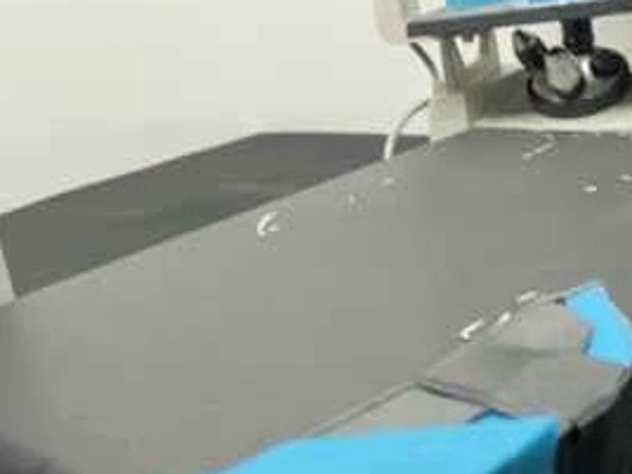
**Question:** From where this photo was taken, how far away is the spot at pixel (461,104) (centimetres)? Don't use digits.
**Answer:** sixty-five centimetres

**Question:** How far is the spot at pixel (145,159) from the spot at pixel (461,104) (centimetres)? Don't use digits.
**Answer:** fifty-eight centimetres

**Question:** Of the spot at pixel (192,420) and the spot at pixel (145,159), which lies nearer to the camera?
**Answer:** the spot at pixel (192,420)

**Question:** Work out how far the spot at pixel (593,71) is from the camera's viewpoint. Answer in centimetres. Don't use digits.
**Answer:** sixty-three centimetres

**Question:** Report the depth value at the spot at pixel (170,152). Answer in centimetres. Don't use digits.
**Answer:** one hundred eighteen centimetres

**Question:** The spot at pixel (189,409) from the spot at pixel (593,71), distance (centimetres)? Don't use digits.
**Answer:** forty-two centimetres

**Question:** Of the spot at pixel (189,409) and the spot at pixel (215,50), which one is farther from the camera?
**Answer:** the spot at pixel (215,50)

